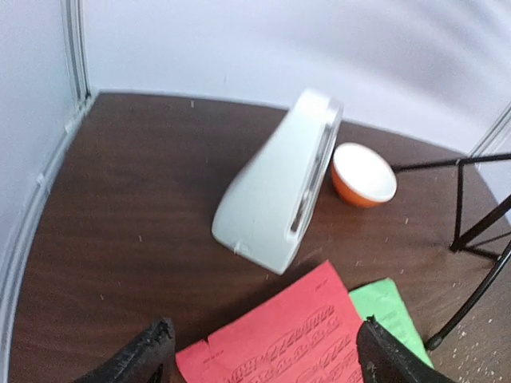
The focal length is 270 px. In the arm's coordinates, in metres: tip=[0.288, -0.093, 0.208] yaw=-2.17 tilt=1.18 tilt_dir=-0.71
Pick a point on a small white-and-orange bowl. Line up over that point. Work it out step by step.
Small white-and-orange bowl: pixel (362, 175)
Spot straight below the gripper: (219, 371)
Offset right in the image ≈ 0.213 m
Offset up in the image ≈ 0.304 m
Image right, in the arm's axes = (cos(yaw), sin(yaw)) = (cos(-2.17), sin(-2.17)) = (-0.564, -0.826)
Image up, in the arm's axes = (-sin(yaw), cos(yaw)) = (0.826, -0.564)
Move = offset right · image right + offset up · image up = 0.213 · (-0.564, -0.826) + 0.304 · (0.826, -0.564) = (0.131, -0.347) m
Target = tip + move = (0.288, -0.093) + (0.131, -0.347) = (0.419, -0.440) m
Distance to move = √(0.131² + (-0.347)²) = 0.371 m
Lined up to begin with (within 0.02 m)? 0.371 ≥ 0.02, so no
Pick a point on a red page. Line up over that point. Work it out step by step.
Red page: pixel (299, 338)
Spot straight below the gripper: (219, 371)
Offset right in the image ≈ 0.084 m
Offset up in the image ≈ 0.039 m
Image right, in the arm's axes = (cos(yaw), sin(yaw)) = (cos(-2.17), sin(-2.17)) = (-0.564, -0.826)
Image up, in the arm's axes = (-sin(yaw), cos(yaw)) = (0.826, -0.564)
Move = offset right · image right + offset up · image up = 0.084 · (-0.564, -0.826) + 0.039 · (0.826, -0.564) = (-0.015, -0.091) m
Target = tip + move = (0.288, -0.093) + (-0.015, -0.091) = (0.273, -0.184) m
Distance to move = √((-0.015)² + (-0.091)²) = 0.092 m
Lined up to begin with (within 0.02 m)? 0.092 ≥ 0.02, so no
